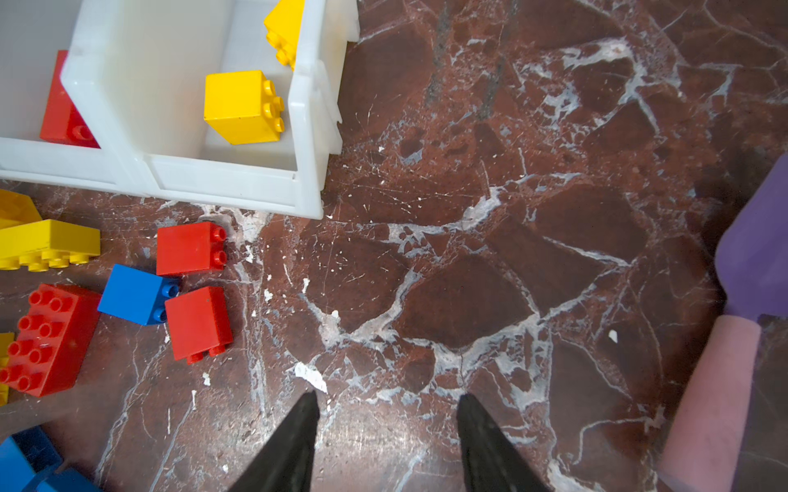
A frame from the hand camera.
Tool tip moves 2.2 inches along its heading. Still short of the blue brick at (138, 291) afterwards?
Yes
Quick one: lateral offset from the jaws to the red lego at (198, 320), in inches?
Should be 5 inches left.
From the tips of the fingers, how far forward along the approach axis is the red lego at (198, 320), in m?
The red lego at (198, 320) is 0.08 meters ahead.
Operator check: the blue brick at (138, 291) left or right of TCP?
Pretty sure it's left.
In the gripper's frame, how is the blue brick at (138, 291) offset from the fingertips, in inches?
Go 7 inches left, 1 inch down and 4 inches forward.
